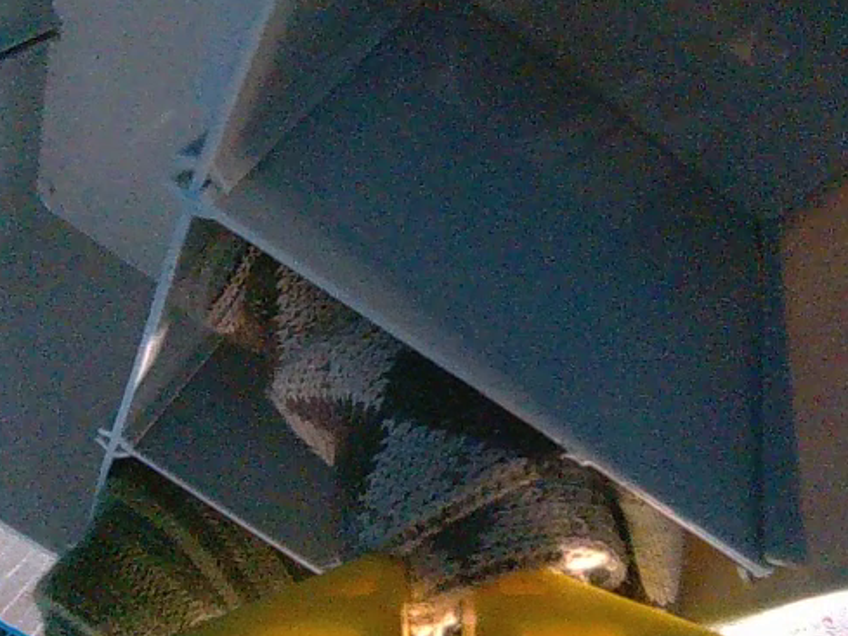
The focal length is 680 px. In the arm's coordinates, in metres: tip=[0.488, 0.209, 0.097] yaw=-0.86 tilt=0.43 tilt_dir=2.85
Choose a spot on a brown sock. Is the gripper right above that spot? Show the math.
Brown sock: pixel (443, 465)
Going straight down, the gripper lands at: (437, 584)
Offset right in the picture: about 0.000 m
Offset up in the picture: about 0.023 m
Picture right, in the arm's axes = (cos(yaw), sin(yaw)) = (cos(-0.86), sin(-0.86)) = (0.652, -0.758)
Picture up, in the arm's axes = (-sin(yaw), cos(yaw)) = (0.758, 0.652)
Move = offset right * picture right + offset up * picture up = 0.000 * (0.652, -0.758) + 0.023 * (0.758, 0.652) = (0.017, 0.015) m
Target = tip + move = (0.488, 0.209) + (0.017, 0.015) = (0.505, 0.224) m
Distance to move = sqrt(0.017^2 + 0.015^2) = 0.023 m
Lined up (within 0.02 m)? 0.023 >= 0.02, so no
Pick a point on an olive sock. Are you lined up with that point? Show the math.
Olive sock: pixel (156, 560)
Going straight down, the gripper lands at: (437, 584)
Offset right in the picture: about -0.045 m
Offset up in the picture: about -0.010 m (measured parallel to the ground, though from here the point appears above the landing spot)
Picture right, in the arm's axes = (cos(yaw), sin(yaw)) = (cos(-0.86), sin(-0.86)) = (0.652, -0.758)
Picture up, in the arm's axes = (-sin(yaw), cos(yaw)) = (0.758, 0.652)
Move = offset right * picture right + offset up * picture up = -0.045 * (0.652, -0.758) + (-0.010) * (0.758, 0.652) = (-0.037, 0.028) m
Target = tip + move = (0.488, 0.209) + (-0.037, 0.028) = (0.451, 0.237) m
Distance to move = sqrt((-0.037)^2 + 0.028^2) = 0.046 m
Lined up (within 0.02 m)? 0.046 >= 0.02, so no
